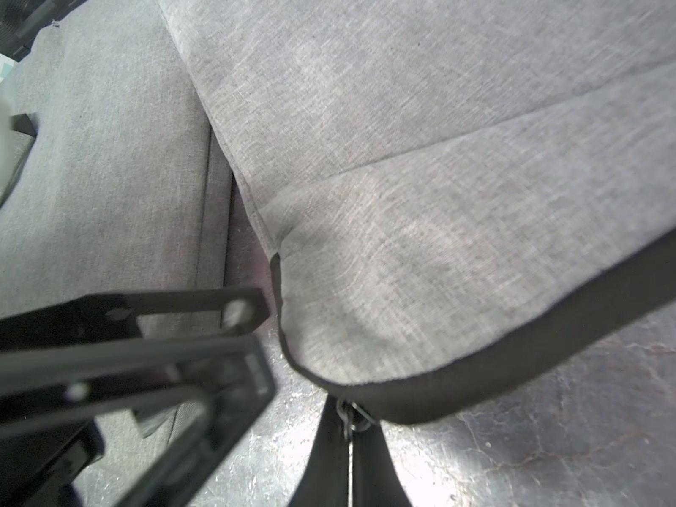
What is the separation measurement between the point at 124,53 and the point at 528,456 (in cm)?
37.7

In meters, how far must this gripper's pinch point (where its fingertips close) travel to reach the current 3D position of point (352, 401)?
0.014

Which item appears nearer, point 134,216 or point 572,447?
point 572,447

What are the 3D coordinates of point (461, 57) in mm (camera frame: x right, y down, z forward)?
(43, -63, 95)

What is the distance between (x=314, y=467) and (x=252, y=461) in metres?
0.130

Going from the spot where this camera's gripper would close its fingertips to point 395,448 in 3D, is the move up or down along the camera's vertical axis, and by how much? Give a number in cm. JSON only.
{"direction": "down", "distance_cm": 3.6}

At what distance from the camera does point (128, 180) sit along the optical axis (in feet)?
0.688

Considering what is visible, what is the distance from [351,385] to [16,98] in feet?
1.779

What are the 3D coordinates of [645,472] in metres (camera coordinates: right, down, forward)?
(0.107, 0.071, 0.093)

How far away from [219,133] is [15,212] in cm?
26.1

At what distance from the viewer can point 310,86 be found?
0.127 m

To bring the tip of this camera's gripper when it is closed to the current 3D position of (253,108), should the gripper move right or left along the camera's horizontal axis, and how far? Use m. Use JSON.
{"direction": "left", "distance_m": 0.047}

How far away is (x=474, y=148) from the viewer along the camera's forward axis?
3.30 inches

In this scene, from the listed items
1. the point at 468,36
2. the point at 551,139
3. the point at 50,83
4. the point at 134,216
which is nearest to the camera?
the point at 551,139

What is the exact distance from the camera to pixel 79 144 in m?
0.247

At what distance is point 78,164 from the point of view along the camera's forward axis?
23.9cm

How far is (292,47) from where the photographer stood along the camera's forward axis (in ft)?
0.446

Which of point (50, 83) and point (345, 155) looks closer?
point (345, 155)

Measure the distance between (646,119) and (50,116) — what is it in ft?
1.444

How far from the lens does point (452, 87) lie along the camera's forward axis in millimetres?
95

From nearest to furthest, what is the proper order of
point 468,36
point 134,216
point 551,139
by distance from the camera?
point 551,139
point 468,36
point 134,216

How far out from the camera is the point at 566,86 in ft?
0.253

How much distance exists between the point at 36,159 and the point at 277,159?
30.9cm

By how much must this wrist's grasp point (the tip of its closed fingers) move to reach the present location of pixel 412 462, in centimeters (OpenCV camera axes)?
(2.8, 3.9, 3.3)

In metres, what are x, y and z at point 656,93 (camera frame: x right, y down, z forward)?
(0.081, -0.038, 0.067)

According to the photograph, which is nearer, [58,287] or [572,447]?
[572,447]

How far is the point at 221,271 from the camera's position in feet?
0.635
